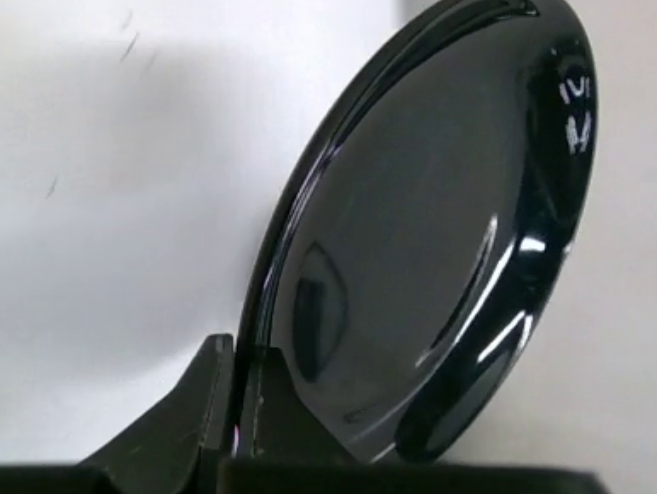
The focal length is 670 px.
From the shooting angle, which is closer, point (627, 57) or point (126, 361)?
point (126, 361)

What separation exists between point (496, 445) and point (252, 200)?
44.5 centimetres

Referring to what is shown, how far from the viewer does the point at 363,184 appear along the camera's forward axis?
0.164m

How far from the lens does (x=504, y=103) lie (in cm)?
19.2

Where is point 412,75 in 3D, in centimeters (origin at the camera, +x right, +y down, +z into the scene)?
(1.9, -3.9, 15.7)

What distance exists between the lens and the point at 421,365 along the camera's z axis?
0.699ft

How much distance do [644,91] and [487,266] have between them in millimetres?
414

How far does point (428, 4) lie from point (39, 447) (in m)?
0.482

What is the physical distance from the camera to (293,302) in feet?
0.520

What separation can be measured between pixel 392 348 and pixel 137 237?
165 millimetres

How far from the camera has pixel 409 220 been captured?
0.605 ft

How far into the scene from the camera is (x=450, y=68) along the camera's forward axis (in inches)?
6.61

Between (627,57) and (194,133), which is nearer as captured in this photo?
(194,133)

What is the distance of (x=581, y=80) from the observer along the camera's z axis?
204 mm

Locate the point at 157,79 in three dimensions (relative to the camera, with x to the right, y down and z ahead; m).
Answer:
(-0.084, -0.082, 0.324)

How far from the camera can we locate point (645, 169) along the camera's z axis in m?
0.572

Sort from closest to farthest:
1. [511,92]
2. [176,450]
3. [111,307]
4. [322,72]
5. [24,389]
[176,450] < [511,92] < [24,389] < [111,307] < [322,72]

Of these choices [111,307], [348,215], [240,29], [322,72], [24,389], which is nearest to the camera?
[348,215]

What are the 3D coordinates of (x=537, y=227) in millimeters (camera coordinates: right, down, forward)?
(68, -6, 228)

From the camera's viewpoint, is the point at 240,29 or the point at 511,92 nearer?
the point at 511,92

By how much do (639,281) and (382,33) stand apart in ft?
1.003

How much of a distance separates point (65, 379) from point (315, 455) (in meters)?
0.234

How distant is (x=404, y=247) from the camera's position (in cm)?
18.7
